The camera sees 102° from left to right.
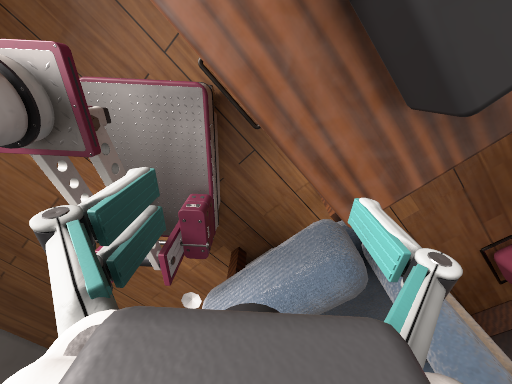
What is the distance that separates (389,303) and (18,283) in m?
2.754

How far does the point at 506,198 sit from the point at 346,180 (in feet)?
5.318

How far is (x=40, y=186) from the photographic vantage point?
4.350 ft

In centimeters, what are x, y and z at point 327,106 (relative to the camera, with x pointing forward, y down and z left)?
(35.0, -14.4, -12.0)

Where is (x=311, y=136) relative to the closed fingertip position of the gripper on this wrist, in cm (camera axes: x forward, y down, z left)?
(24.1, -10.8, -10.0)

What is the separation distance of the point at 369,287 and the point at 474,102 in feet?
2.798

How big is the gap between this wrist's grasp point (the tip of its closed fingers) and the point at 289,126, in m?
0.271

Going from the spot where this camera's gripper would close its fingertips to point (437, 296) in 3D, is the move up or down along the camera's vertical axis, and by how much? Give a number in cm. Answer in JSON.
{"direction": "down", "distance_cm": 2.8}

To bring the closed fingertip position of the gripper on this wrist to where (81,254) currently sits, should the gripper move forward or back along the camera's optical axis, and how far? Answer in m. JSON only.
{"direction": "back", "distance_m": 0.072}

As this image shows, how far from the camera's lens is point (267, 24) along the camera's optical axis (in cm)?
30.2

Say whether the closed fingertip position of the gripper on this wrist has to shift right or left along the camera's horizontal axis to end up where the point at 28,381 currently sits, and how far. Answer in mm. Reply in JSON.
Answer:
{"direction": "left", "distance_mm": 35}

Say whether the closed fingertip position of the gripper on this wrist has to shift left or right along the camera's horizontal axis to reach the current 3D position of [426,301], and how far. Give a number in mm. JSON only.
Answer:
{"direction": "right", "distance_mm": 55}

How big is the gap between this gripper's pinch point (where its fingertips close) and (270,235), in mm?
1362

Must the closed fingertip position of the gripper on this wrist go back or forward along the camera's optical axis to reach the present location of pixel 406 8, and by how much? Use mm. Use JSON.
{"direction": "forward", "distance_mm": 77}

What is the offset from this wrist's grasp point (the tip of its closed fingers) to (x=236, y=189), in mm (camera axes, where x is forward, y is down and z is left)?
(1167, -24, 122)

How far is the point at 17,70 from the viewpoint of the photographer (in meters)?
0.362

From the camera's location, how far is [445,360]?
0.435 metres

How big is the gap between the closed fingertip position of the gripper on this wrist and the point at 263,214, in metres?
1.256

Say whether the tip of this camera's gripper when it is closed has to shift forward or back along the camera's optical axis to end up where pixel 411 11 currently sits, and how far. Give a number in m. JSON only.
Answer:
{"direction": "forward", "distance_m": 0.075}

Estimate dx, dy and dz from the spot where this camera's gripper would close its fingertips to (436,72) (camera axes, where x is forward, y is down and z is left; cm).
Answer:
(10.1, -14.3, -20.3)
